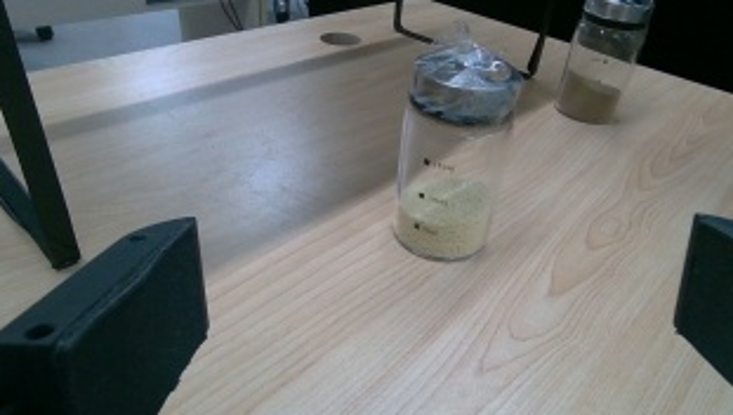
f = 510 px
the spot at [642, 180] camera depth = 428 millimetres
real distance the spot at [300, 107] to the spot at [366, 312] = 280 millimetres
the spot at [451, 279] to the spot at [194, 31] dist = 2229 millimetres
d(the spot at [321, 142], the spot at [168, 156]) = 124 millimetres
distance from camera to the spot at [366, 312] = 281 millimetres
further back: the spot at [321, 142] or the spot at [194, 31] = the spot at [194, 31]
